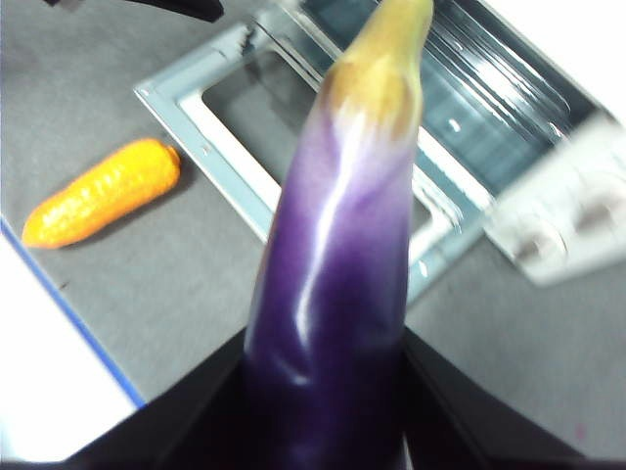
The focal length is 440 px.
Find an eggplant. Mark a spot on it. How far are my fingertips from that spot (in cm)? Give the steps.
Where the fingertips would meet: pixel (324, 339), depth ≈ 12.3 cm
Eggplant: pixel (323, 350), depth ≈ 8.0 cm
Forward = object depth − fingertip depth = 8.0 − 12.3 = -4.3 cm
Right of the fingertips ≈ -0.1 cm
Down from the fingertips ≈ -0.9 cm
Straight-line distance = √(forward² + right² + down²) = √((-4.3)² + (-0.1)² + (-0.9)²) = 4.4 cm
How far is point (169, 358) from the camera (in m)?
0.358
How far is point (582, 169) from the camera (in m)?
0.270
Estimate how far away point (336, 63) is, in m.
0.099
